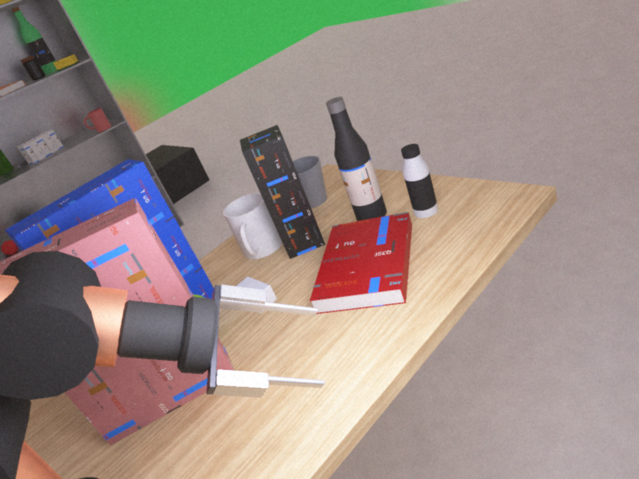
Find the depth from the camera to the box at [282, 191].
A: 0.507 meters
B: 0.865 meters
B
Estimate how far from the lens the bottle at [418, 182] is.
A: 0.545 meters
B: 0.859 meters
B
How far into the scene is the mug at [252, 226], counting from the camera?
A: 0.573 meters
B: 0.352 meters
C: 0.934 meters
C
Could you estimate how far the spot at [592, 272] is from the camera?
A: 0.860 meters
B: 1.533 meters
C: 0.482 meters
B
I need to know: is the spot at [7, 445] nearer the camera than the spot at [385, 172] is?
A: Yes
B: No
A
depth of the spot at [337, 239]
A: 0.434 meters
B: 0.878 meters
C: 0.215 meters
B
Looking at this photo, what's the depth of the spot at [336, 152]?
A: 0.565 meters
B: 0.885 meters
B
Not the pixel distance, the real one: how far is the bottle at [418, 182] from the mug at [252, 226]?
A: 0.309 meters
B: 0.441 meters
A
